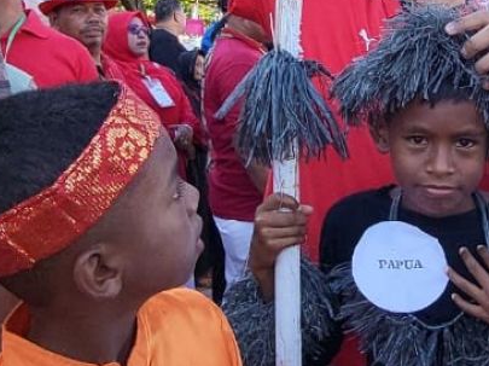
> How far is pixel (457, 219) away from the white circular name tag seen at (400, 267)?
Approx. 13 centimetres
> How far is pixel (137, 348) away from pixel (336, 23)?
Approx. 63 centimetres
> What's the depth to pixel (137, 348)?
Approx. 109 centimetres
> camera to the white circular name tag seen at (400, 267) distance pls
Approx. 125 centimetres
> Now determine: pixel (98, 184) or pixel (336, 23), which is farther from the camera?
Pixel (336, 23)
